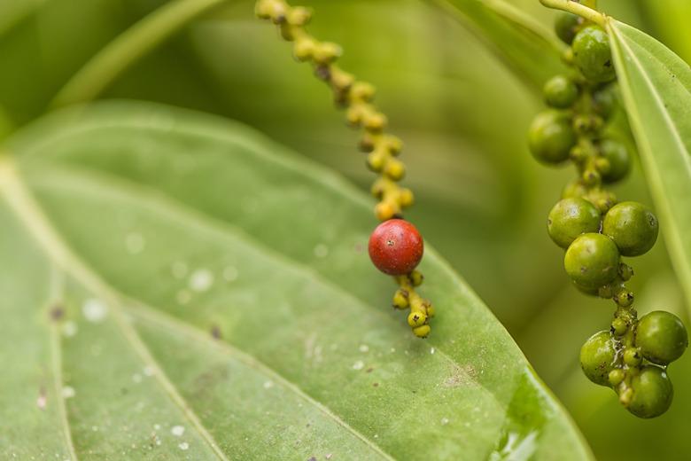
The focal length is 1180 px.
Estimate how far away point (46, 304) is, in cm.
14.1
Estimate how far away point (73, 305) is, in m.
0.14
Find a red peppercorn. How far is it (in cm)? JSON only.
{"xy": [396, 247], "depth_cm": 11.4}
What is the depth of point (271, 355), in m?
0.12
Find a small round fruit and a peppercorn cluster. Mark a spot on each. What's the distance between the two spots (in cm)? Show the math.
Small round fruit: pixel (593, 54), depth ~ 11.2 cm
Peppercorn cluster: pixel (602, 222), depth ~ 11.1 cm
Offset in the image plane ~ 1.6 cm
Depth offset = 11.2 - 11.1 = 0.1 cm
Distance = sqrt(offset in the image plane**2 + depth offset**2) = sqrt(1.6**2 + 0.1**2) = 1.6 cm
